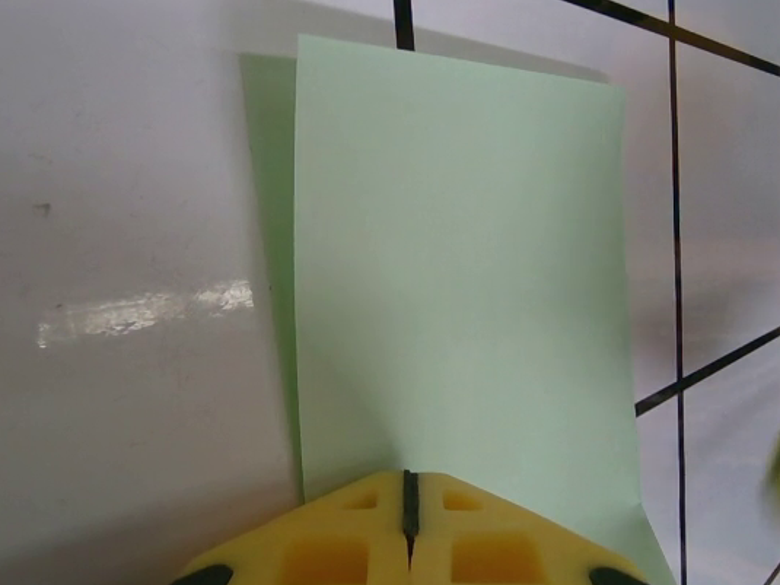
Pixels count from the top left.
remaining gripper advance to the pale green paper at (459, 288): 2.6 centimetres
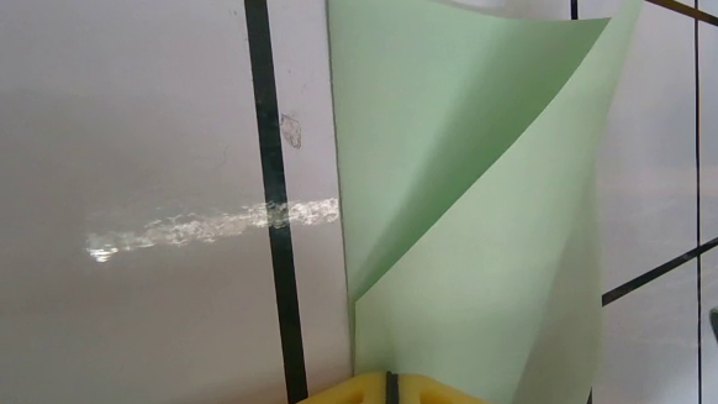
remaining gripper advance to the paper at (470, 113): 4.2 centimetres
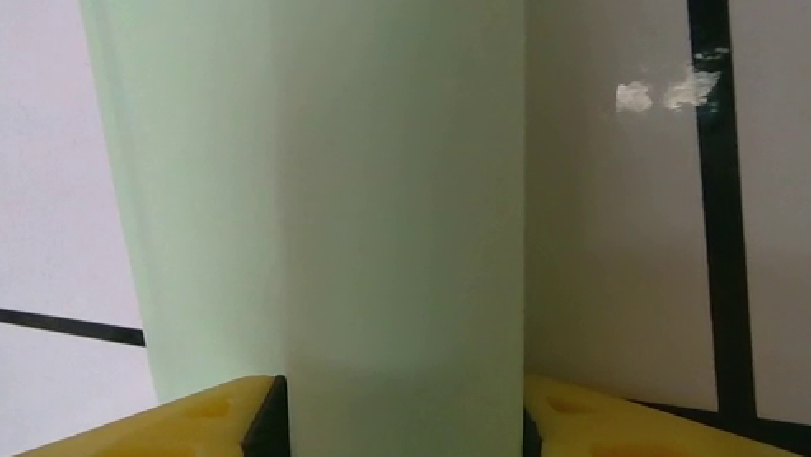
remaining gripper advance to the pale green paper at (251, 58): 3.1 centimetres
